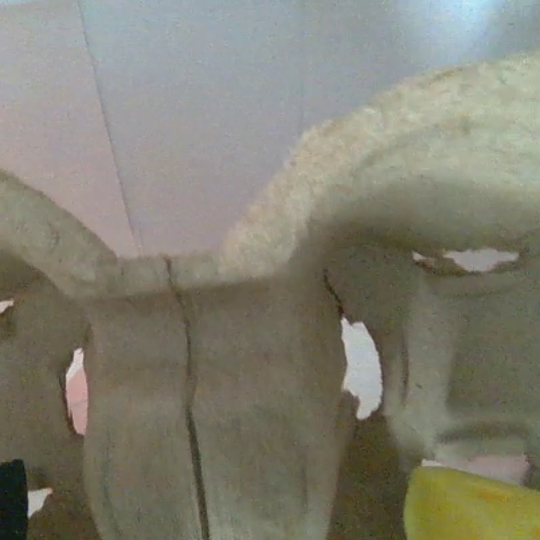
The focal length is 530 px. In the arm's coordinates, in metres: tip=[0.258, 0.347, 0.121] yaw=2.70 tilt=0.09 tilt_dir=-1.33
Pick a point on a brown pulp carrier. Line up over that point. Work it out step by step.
Brown pulp carrier: at (208, 427)
Going straight down, the gripper lands at: (211, 492)
Error right in the image ≈ 0.001 m
Error up in the image ≈ 0.025 m
Image right, in the arm's axes = (cos(yaw), sin(yaw)) = (cos(2.70), sin(2.70)) = (-0.904, 0.427)
Image up, in the arm's axes = (-sin(yaw), cos(yaw)) = (-0.427, -0.904)
Move = error right · image right + error up · image up = 0.001 · (-0.904, 0.427) + 0.025 · (-0.427, -0.904) = (-0.012, -0.022) m
New position = tip + move = (0.258, 0.347) + (-0.012, -0.022) = (0.246, 0.325) m
Length of the move = √((-0.012)² + (-0.022)²) = 0.025 m
Lined up to begin with (within 0.02 m)? 0.025 ≥ 0.02, so no
